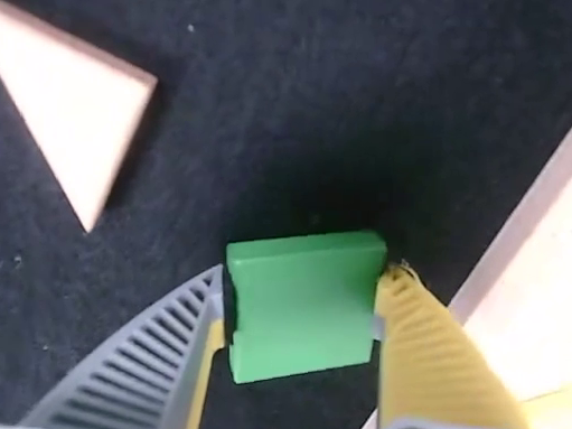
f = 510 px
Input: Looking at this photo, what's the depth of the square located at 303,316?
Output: 4.6in
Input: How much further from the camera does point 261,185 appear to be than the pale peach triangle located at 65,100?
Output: 0.8in
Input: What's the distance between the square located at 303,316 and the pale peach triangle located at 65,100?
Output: 2.7in
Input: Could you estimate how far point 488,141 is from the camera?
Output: 4.2in
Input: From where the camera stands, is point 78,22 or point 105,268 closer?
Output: point 78,22
